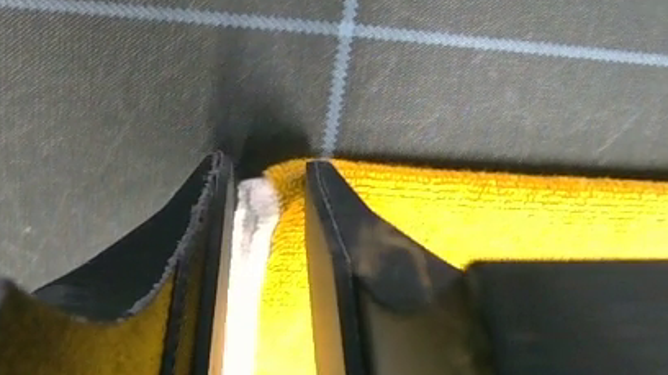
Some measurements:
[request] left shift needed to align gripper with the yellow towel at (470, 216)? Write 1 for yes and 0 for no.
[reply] 0
